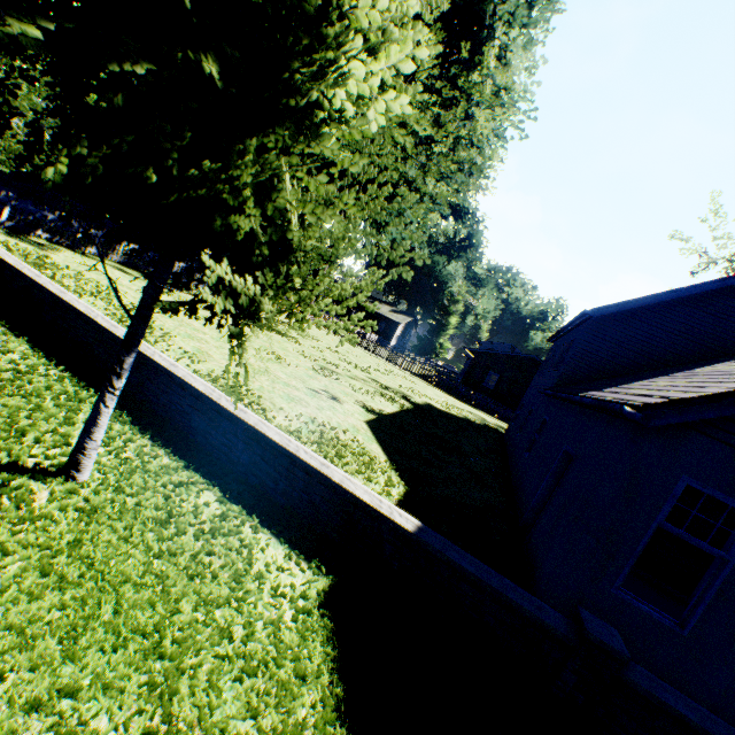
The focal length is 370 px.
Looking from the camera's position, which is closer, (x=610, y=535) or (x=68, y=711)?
(x=68, y=711)

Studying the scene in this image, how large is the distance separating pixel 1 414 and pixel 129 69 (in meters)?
4.33

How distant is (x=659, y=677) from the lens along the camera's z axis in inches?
211

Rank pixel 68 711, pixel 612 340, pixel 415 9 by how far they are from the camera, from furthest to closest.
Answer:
pixel 612 340 > pixel 415 9 > pixel 68 711

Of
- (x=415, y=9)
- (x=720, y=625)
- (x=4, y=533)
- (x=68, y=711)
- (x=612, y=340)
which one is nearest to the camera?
(x=68, y=711)

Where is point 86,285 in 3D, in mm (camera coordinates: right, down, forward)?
(-8578, -2508, 11227)

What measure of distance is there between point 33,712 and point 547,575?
20.6ft

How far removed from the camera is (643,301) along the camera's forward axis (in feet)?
44.9

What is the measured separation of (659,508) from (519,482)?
6.33 meters

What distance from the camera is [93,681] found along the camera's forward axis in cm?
235

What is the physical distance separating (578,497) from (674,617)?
471 centimetres

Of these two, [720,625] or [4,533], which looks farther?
[720,625]

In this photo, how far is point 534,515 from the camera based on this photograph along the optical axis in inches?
348

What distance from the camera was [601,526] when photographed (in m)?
5.68

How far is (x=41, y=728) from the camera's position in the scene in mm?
2062

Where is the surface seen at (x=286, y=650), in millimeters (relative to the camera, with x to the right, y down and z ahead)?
(-688, 2406, 3123)

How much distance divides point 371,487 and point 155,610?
4.53 meters

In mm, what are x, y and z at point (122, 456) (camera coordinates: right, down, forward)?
(-2981, 1082, 4469)

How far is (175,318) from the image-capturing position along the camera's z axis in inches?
498

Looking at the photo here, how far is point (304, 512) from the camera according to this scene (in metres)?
5.06

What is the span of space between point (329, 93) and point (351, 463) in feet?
20.8

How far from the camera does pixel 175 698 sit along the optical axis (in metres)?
2.43

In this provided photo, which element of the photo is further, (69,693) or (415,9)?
(415,9)
